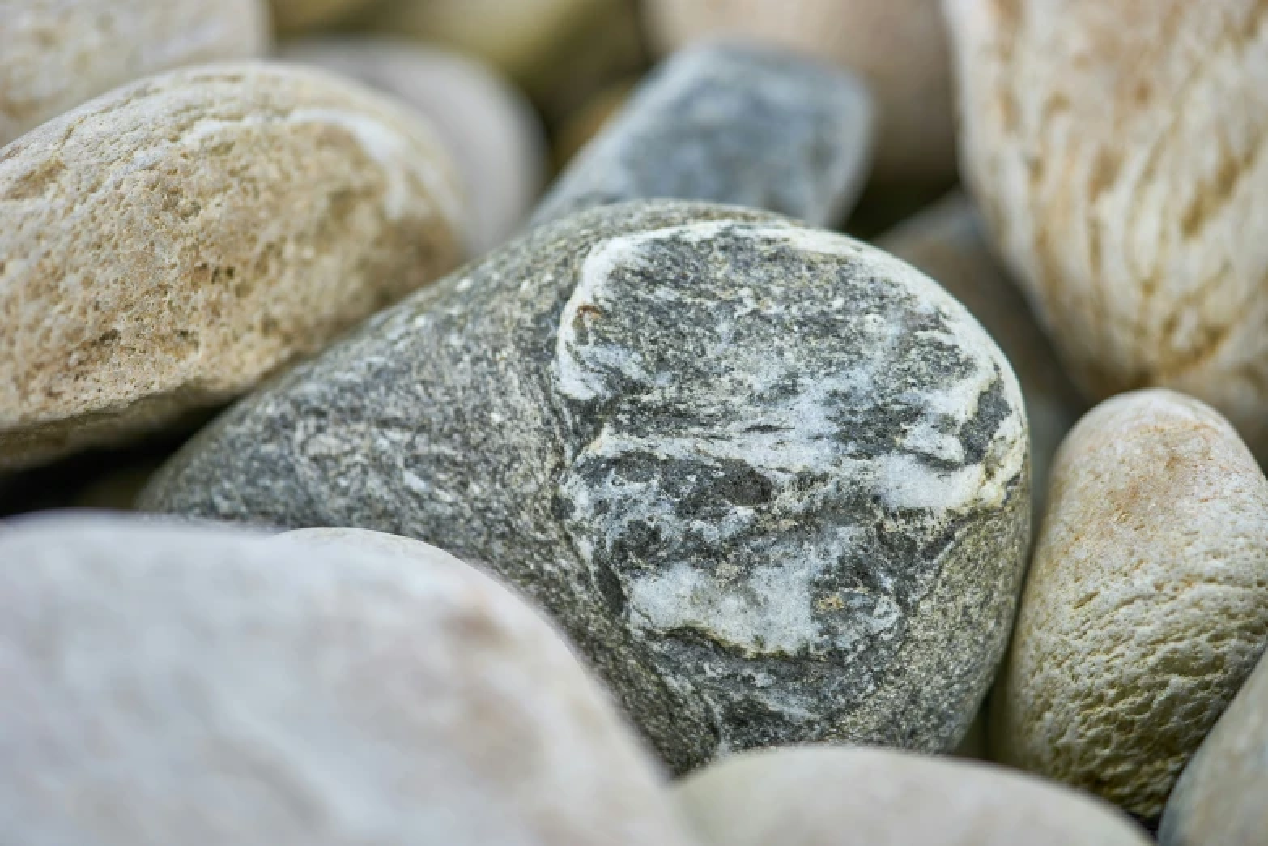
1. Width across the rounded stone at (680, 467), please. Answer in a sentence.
I'd put it at 5.0 centimetres.
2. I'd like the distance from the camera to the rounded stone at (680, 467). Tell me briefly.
15.0 centimetres, roughly.
